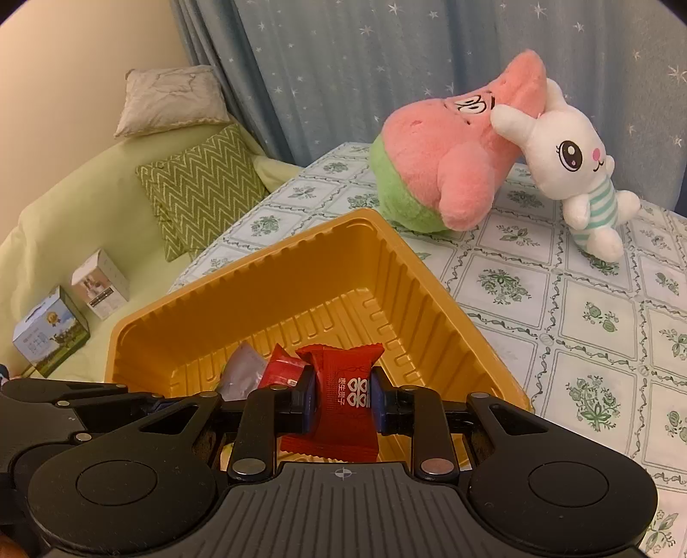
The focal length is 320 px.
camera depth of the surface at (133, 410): 14.4 cm
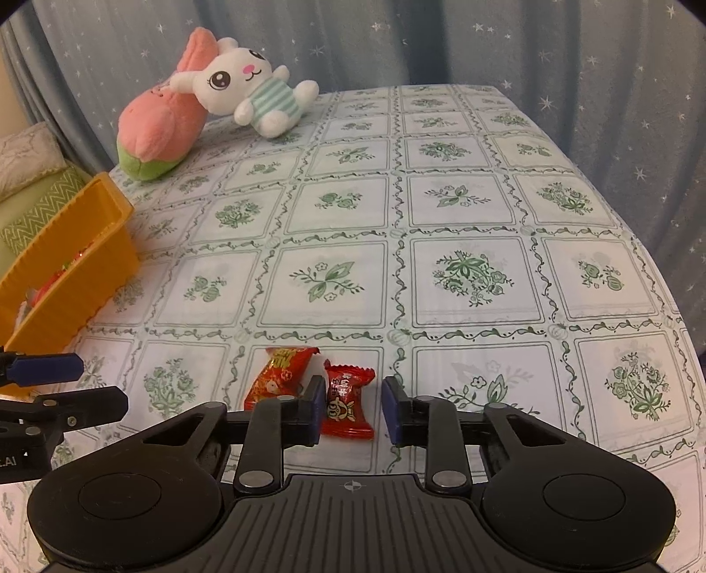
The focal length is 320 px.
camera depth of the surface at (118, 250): 24.3 cm
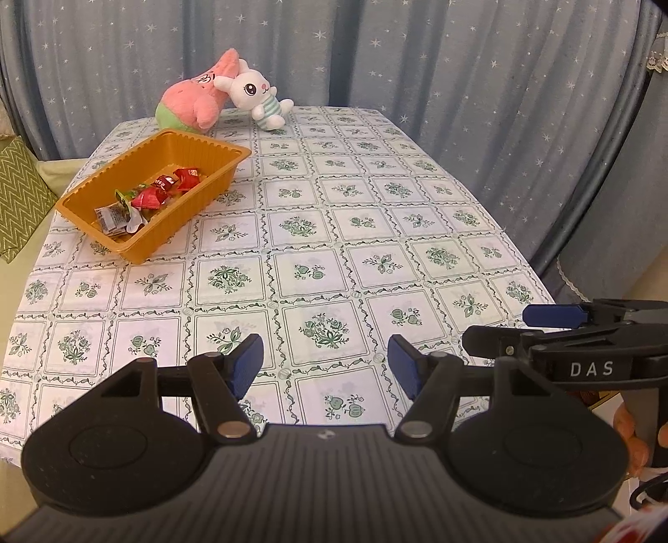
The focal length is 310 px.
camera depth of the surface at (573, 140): 86.6 cm
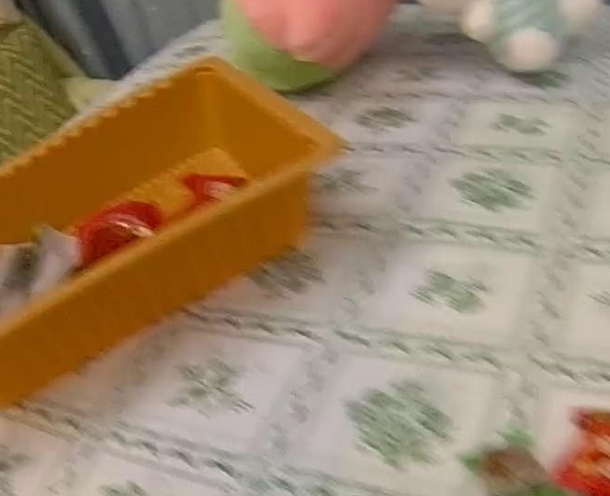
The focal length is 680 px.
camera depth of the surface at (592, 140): 42.9 cm
